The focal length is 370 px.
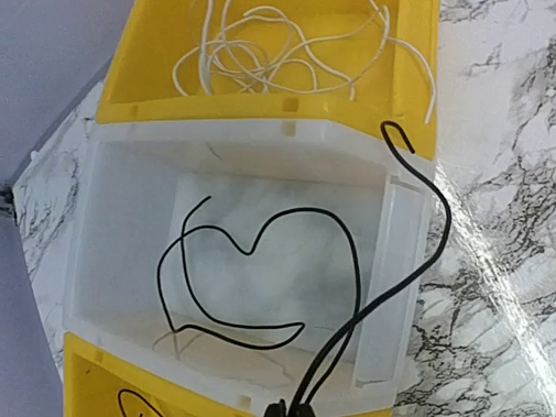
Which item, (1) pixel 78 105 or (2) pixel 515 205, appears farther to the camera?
(1) pixel 78 105

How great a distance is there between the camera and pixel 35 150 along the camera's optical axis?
37.8cm

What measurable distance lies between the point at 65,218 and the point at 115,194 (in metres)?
0.154

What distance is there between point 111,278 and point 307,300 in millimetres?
118

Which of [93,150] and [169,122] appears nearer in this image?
[169,122]

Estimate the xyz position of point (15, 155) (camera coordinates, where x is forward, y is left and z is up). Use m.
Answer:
(0.380, 0.324, 0.069)

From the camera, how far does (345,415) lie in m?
0.141

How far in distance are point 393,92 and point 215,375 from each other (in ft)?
0.494

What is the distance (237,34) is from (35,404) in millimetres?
411

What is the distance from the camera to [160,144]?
0.181 m

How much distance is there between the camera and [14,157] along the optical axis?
382 millimetres

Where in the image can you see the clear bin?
(87,286)

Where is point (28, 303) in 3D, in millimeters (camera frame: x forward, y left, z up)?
(372, 305, -111)

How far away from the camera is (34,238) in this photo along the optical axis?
13.19 inches

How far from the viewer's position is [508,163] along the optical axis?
0.581 ft

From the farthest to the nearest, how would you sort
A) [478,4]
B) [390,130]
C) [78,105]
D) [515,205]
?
[78,105] → [478,4] → [515,205] → [390,130]

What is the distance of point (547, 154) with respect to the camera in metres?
0.168

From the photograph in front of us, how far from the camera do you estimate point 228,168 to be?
8.73 inches
